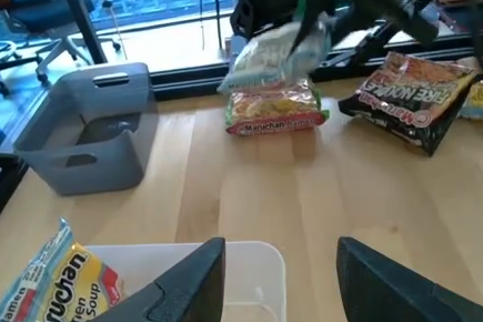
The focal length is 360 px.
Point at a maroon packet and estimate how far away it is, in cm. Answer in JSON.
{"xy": [410, 99], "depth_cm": 45.2}
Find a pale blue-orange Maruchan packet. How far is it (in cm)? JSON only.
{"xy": [67, 289], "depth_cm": 25.8}
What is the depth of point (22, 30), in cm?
259.7
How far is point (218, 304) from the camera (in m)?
0.09
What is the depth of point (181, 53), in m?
2.73
